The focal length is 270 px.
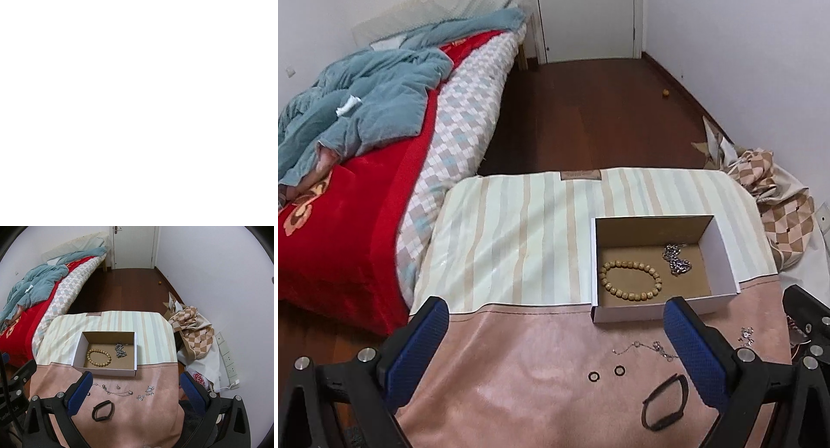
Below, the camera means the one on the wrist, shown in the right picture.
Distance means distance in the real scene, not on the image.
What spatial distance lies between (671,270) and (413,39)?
2202mm

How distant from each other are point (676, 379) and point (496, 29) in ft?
5.897

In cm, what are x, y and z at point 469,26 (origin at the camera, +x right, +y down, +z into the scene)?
(-54.7, -127.6, 130.9)

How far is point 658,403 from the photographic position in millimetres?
251

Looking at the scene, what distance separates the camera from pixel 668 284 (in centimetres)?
34.4

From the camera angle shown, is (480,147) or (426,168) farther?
(480,147)

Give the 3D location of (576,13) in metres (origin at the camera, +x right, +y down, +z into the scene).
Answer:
(0.183, -1.727, 1.666)

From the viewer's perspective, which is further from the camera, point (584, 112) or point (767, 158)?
point (584, 112)

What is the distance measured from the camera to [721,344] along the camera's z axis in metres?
0.069

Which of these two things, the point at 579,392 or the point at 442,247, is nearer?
the point at 579,392

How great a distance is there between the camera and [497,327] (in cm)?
32.8

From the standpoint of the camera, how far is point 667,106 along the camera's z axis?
146.6 centimetres

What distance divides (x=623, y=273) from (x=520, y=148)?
107.7 cm

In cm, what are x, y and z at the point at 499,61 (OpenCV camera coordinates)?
(-24.0, -70.5, 98.5)

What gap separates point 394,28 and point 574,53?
1.617 m

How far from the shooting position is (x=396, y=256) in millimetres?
384

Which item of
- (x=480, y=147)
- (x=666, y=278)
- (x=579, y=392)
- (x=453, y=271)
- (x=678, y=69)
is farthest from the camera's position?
(x=678, y=69)

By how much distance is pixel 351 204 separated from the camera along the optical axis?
17.09 inches

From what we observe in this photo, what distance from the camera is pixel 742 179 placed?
0.652m

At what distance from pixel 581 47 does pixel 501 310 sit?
232.4 centimetres

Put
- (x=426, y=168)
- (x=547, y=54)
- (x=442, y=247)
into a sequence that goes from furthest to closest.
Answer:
1. (x=547, y=54)
2. (x=426, y=168)
3. (x=442, y=247)

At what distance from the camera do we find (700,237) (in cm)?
36.1

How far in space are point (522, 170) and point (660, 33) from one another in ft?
5.173
